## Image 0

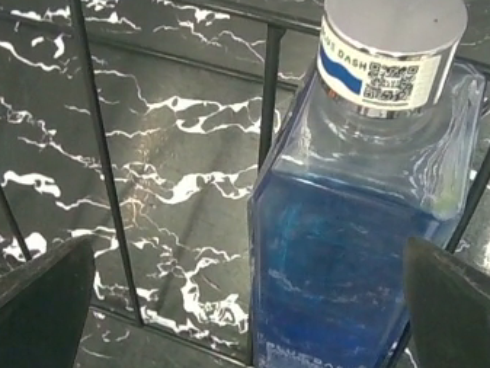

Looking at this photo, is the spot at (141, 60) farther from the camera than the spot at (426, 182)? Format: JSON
{"estimate": true}

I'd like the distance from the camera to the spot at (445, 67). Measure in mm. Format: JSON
{"estimate_mm": 140}

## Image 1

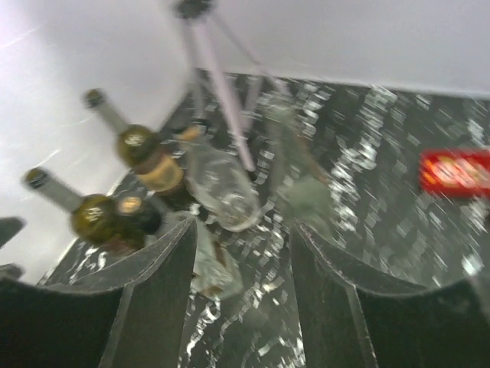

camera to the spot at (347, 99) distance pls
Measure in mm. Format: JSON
{"estimate_mm": 672}

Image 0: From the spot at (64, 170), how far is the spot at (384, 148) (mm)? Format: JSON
{"estimate_mm": 342}

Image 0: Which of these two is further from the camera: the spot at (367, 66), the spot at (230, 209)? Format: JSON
{"estimate": "spot at (230, 209)"}

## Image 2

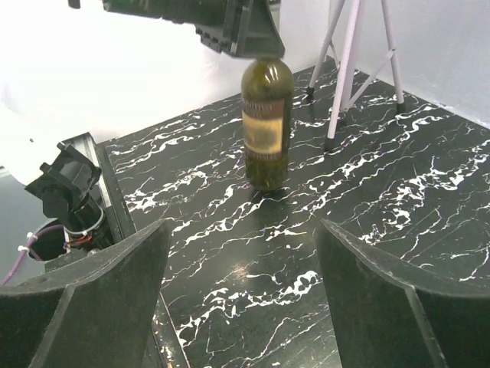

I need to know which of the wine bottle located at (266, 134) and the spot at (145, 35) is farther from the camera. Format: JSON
{"estimate": "spot at (145, 35)"}

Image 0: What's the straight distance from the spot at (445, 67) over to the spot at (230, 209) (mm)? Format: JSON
{"estimate_mm": 285}

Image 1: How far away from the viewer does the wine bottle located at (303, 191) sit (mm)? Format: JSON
{"estimate_mm": 376}

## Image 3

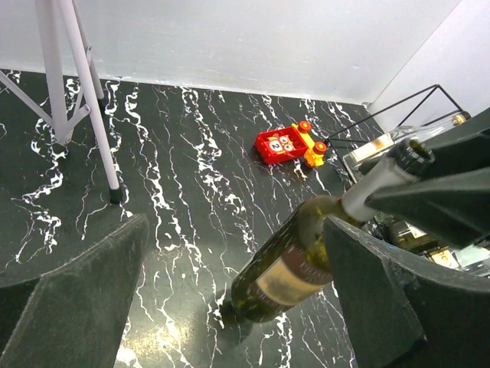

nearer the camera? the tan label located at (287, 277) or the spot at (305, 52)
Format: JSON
{"estimate": "tan label located at (287, 277)"}

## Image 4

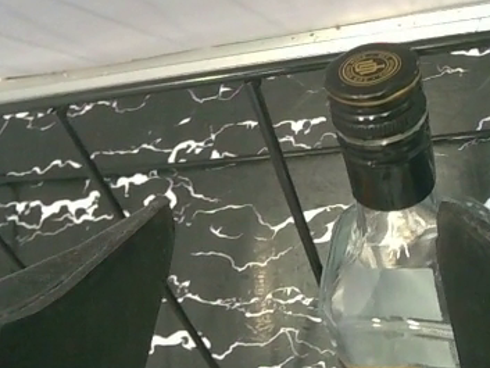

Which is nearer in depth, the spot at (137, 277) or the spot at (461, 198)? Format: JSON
{"estimate": "spot at (137, 277)"}

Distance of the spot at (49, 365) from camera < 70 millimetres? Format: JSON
{"estimate": false}

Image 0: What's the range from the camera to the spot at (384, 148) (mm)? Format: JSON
{"estimate_mm": 156}

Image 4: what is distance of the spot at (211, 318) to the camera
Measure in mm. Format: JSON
{"estimate_mm": 421}

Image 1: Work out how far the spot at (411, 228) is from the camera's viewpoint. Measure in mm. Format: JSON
{"estimate_mm": 482}

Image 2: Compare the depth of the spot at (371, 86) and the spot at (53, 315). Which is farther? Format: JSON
{"estimate": "spot at (371, 86)"}

